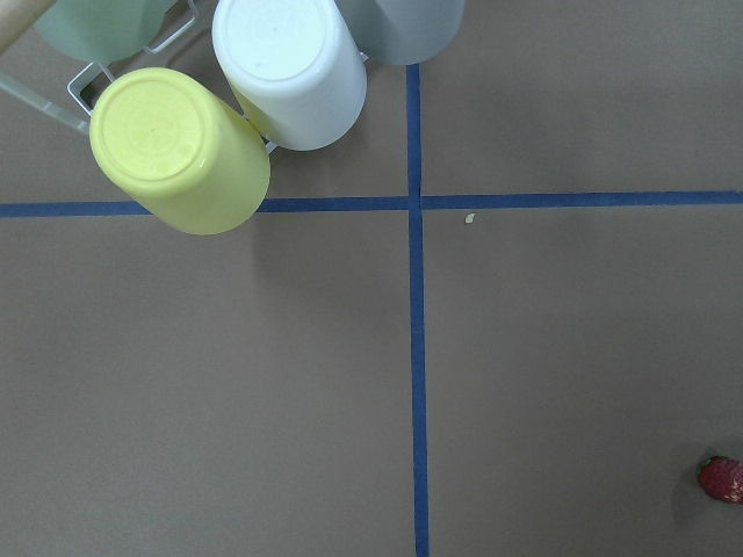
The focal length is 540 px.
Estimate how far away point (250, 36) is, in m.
0.23
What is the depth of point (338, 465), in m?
0.39
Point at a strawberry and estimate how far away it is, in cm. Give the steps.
Position in the image: (721, 475)
Endpoints: (720, 456), (720, 499)
Size in the image = 499 - 456 = 43 px
Actual size ≈ 2.8 cm
Depth = focal length × actual size / size in the image = 540 × 2.8 / 43 = 35.2 cm
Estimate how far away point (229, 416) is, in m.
0.39
